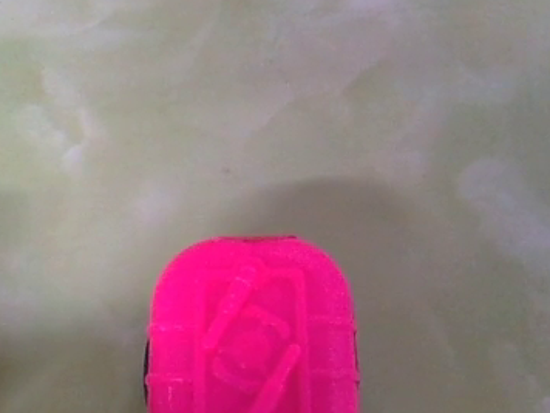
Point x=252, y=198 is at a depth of 4.2 in.
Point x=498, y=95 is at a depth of 4.5 in.
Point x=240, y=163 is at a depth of 4.3 in.
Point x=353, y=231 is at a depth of 4.2 in.
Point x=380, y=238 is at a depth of 4.2 in.
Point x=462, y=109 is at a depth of 4.5 in.
